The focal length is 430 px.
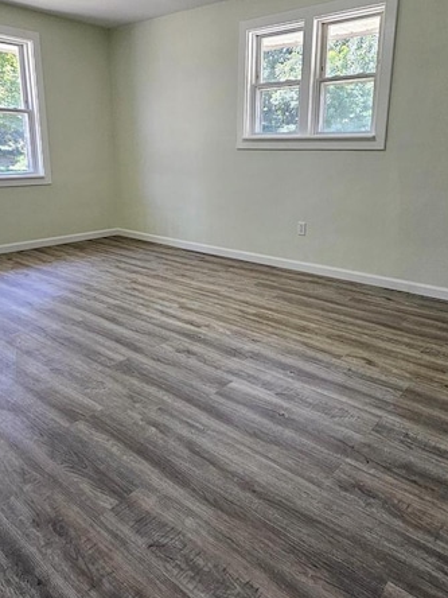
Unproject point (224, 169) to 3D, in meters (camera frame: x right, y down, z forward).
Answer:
(0.00, -1.46, 4.61)

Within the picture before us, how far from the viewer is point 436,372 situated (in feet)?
7.91

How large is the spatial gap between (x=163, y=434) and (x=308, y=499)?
2.12 feet

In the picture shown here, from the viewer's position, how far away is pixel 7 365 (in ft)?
7.97

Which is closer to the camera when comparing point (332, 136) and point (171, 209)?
point (332, 136)

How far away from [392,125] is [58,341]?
3.04 metres

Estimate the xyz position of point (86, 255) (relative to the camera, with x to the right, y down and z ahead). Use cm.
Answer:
(-156, -54, 491)

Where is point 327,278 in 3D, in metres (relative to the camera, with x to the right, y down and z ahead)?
(0.99, -0.24, 4.14)

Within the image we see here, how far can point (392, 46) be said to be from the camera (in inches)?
129

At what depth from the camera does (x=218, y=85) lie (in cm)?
439

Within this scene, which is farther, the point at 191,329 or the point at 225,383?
the point at 191,329

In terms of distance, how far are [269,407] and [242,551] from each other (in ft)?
2.55

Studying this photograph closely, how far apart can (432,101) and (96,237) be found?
4.27 metres

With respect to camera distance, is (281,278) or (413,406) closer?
(413,406)

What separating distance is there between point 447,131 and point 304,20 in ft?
5.36

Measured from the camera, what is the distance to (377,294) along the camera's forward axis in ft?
12.1

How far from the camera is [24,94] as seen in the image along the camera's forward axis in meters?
4.73

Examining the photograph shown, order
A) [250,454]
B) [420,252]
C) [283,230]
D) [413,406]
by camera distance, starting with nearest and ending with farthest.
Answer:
[250,454]
[413,406]
[420,252]
[283,230]

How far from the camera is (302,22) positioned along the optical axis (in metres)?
3.71

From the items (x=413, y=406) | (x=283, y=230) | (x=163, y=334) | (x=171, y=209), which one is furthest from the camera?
(x=171, y=209)

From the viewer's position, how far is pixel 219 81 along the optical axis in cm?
437

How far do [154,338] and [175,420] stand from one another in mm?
895

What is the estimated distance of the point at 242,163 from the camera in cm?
445
